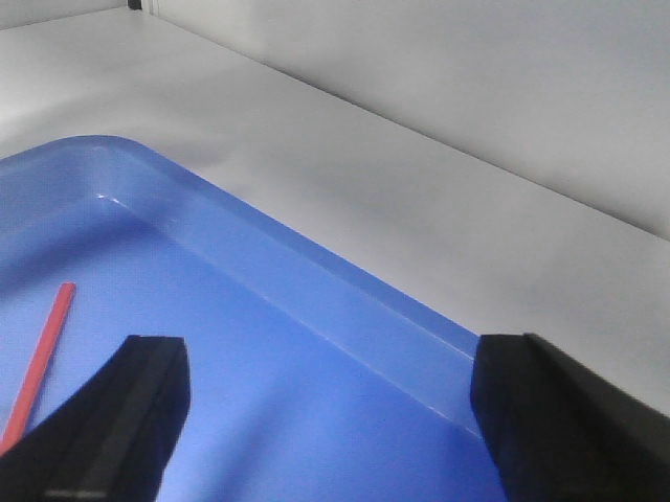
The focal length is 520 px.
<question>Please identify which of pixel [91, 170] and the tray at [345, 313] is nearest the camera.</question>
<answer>The tray at [345, 313], it seems.</answer>
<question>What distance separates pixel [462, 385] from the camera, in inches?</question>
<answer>Its depth is about 7.8 in.</answer>
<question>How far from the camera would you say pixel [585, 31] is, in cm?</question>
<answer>About 30.8 cm from the camera.</answer>
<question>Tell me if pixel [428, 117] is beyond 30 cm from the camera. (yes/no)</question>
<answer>Yes.</answer>
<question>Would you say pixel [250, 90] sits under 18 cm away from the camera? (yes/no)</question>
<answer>No.</answer>
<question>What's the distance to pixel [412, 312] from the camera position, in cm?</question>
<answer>20.9 cm, roughly.</answer>
